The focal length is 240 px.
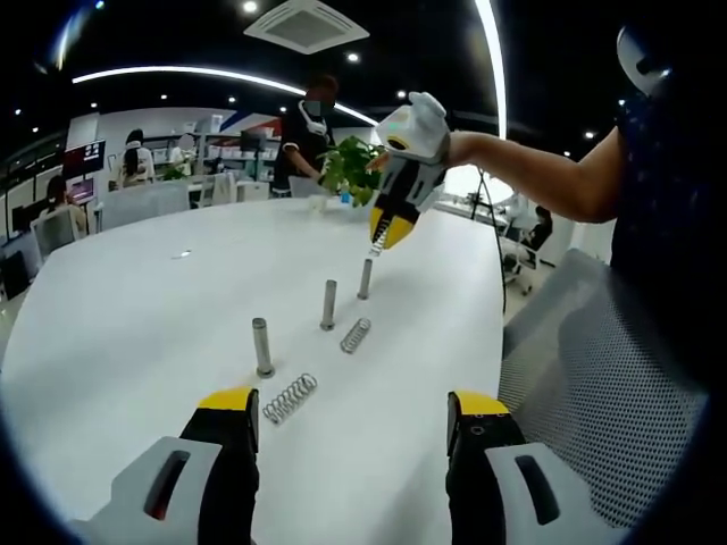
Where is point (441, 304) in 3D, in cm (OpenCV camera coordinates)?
(12.8, 3.6, 36.1)

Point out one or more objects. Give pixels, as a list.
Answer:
- grey mesh chair [613,387]

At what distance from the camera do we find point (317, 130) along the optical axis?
4.081 feet

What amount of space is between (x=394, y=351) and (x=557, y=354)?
0.629 feet

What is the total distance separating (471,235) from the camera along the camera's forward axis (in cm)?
102.6

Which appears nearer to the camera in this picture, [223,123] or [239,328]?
[239,328]

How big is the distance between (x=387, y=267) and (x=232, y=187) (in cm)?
265.7

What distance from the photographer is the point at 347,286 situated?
37.7cm

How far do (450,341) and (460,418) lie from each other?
209 mm

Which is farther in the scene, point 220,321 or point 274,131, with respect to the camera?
point 274,131

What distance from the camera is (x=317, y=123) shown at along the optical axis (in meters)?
1.23

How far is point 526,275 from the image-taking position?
123.78 inches

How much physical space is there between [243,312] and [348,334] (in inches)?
5.19

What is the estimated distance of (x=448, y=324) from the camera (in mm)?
310

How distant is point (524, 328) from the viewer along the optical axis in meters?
0.29

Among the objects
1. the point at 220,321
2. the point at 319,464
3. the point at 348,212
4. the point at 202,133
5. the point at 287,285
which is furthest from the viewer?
the point at 202,133

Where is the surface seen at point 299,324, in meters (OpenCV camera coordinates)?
(-0.070, 0.050, 0.271)

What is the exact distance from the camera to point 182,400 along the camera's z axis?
0.14 m
